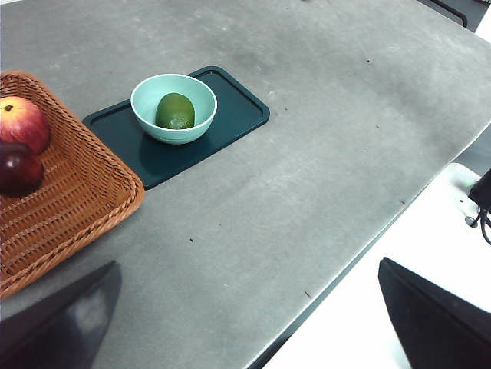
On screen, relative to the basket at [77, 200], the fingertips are lower.
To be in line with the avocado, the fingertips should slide 11.2 centimeters to the left.
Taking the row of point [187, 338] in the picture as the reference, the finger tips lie above it.
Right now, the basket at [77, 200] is 38.8 centimeters from the gripper tips.
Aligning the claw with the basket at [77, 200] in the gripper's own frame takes 22.1 centimeters to the left and 10.2 centimeters down.
